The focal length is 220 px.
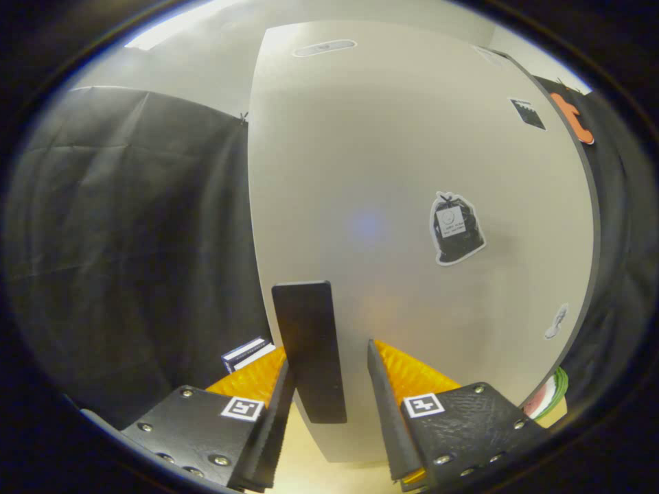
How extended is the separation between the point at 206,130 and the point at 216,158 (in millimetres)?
149

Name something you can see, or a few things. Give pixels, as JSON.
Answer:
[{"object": "dark upright bar handle", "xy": [309, 350]}, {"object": "black rubbish bag", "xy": [456, 228]}, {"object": "wall", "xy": [124, 240]}, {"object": "bright strip ceiling light", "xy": [180, 27]}]

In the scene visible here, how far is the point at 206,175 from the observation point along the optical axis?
2.206 ft

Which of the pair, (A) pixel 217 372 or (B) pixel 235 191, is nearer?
(A) pixel 217 372

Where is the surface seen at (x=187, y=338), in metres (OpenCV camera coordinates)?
(-0.457, 0.326, 0.554)

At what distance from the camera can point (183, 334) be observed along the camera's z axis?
548 mm

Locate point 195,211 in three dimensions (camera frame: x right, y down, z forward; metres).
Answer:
(-0.436, -0.136, 0.637)

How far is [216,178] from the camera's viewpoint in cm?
71.0

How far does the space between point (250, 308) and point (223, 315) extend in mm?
126

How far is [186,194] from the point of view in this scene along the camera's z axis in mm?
603

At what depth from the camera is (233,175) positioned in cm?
78.4

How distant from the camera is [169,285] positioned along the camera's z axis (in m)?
0.542

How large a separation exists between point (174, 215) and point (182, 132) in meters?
0.349

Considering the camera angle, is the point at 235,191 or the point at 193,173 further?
the point at 235,191

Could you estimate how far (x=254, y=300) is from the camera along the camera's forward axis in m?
0.822

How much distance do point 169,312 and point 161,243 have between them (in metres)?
0.238

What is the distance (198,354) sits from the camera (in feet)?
1.875
